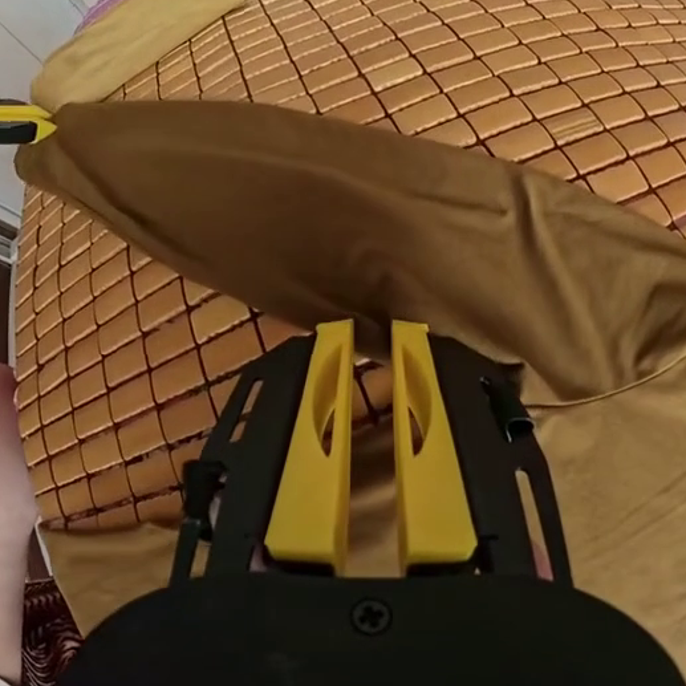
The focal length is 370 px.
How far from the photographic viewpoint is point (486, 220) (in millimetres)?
188

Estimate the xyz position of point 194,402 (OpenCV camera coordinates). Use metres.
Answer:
(-0.091, 0.036, 0.217)

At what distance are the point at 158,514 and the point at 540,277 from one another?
26.6 cm

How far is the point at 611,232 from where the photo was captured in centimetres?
16.8

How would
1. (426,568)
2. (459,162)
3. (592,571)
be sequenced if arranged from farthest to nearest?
1. (459,162)
2. (592,571)
3. (426,568)

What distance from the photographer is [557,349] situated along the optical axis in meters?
0.167

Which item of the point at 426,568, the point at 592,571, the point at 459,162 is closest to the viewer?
the point at 426,568

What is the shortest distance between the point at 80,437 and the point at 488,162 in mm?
337

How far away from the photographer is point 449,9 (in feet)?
0.761

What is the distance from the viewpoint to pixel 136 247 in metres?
0.252

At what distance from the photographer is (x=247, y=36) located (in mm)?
281

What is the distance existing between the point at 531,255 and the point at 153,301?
0.790 feet

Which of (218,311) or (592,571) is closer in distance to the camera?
(592,571)

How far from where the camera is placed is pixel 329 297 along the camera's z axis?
0.648 ft

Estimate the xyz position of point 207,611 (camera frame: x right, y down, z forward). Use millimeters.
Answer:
(-21, 40, 46)

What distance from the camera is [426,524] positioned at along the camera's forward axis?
0.062 m

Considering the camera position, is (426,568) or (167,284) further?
(167,284)

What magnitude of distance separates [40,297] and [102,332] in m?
0.112

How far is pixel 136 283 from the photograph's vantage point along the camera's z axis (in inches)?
9.81

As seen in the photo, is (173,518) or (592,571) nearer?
(592,571)

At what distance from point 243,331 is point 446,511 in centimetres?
17.5

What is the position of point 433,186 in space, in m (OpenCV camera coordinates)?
(0.051, -0.089, 0.197)

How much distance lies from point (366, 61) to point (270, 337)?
0.725 ft
